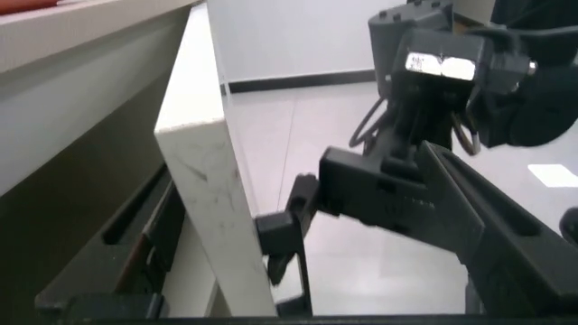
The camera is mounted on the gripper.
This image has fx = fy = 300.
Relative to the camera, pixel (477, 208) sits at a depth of 8.4 cm.
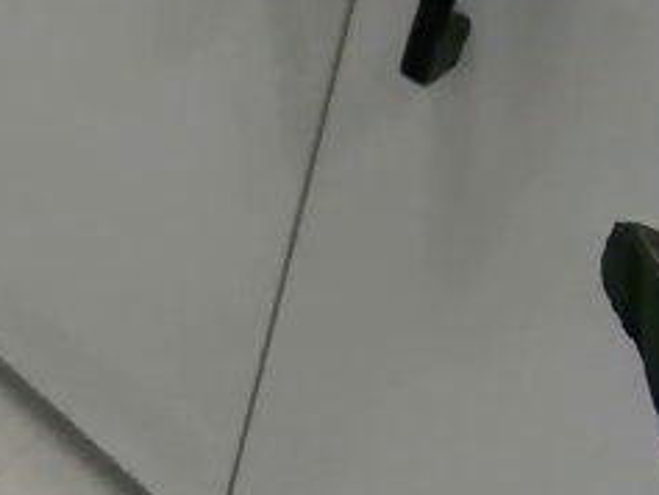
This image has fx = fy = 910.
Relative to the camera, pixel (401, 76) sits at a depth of 35.7 cm.
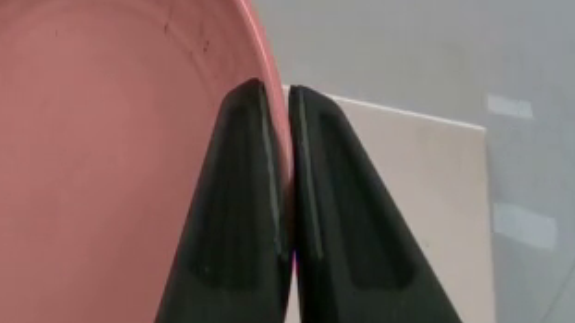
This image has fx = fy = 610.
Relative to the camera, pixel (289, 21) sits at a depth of 74.8 cm.
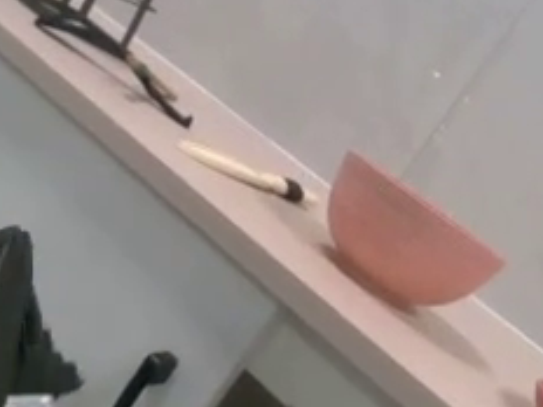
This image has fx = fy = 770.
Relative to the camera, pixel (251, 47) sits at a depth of 121.1 cm.
